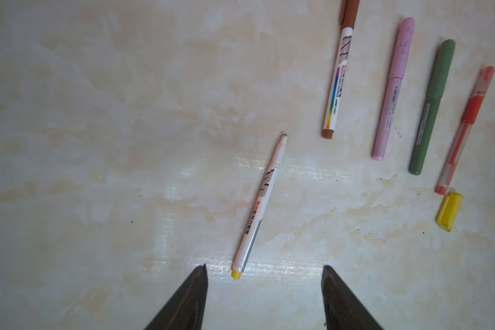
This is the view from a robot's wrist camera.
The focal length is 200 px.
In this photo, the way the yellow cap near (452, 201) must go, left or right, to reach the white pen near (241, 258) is left.
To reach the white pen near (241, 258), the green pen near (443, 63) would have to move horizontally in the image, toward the left.
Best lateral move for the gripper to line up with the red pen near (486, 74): right.
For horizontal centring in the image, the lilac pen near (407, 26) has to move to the left.
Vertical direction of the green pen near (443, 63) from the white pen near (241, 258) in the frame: up
